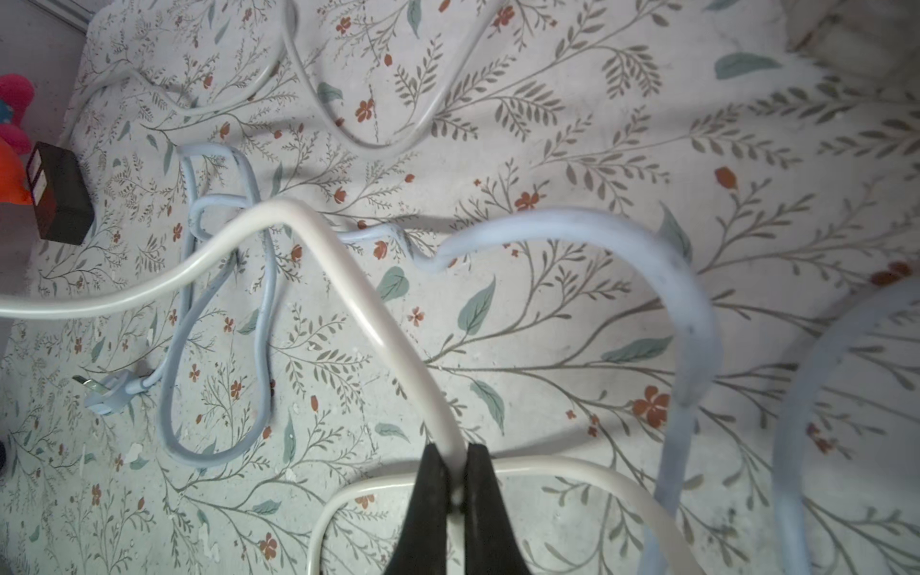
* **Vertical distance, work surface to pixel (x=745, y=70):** 0 centimeters.
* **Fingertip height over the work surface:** 7 centimeters.
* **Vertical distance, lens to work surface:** 17 centimeters.
